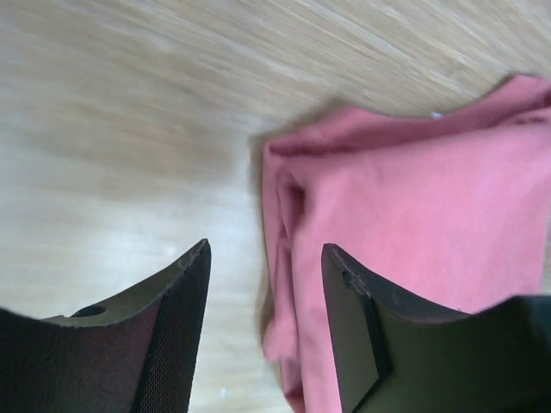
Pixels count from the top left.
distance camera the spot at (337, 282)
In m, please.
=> ~0.117 m
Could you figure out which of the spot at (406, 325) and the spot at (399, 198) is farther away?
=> The spot at (399, 198)
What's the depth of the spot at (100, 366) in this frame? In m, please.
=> ~0.054 m
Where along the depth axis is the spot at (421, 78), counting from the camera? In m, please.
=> ~0.220 m
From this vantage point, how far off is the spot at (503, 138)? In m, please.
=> ~0.236 m
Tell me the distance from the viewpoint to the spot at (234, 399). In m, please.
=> ~0.261 m
